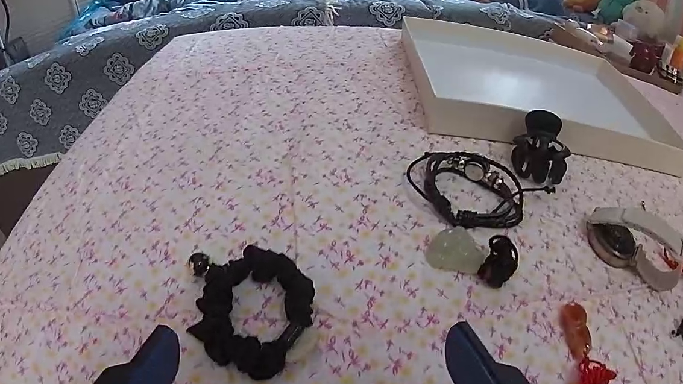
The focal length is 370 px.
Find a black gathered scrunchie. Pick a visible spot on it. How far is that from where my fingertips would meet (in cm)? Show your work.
Where the fingertips would meet: at (310, 327), depth ≈ 13.1 cm
Black gathered scrunchie: at (262, 361), depth ≈ 15.4 cm
Ahead = object depth − fingertip depth = 15.4 − 13.1 = 2.3 cm
Right of the fingertips ≈ -2.1 cm
Down from the fingertips ≈ 2.2 cm
Total distance = √(ahead² + right² + down²) = √(2.3² + (-2.1)² + 2.2²) = 3.8 cm
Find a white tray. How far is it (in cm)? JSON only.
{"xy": [480, 81], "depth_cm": 35.1}
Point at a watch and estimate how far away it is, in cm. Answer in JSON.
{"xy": [610, 228], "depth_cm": 19.6}
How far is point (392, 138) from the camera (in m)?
0.28
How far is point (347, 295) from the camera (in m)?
0.19
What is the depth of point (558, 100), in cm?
33.5
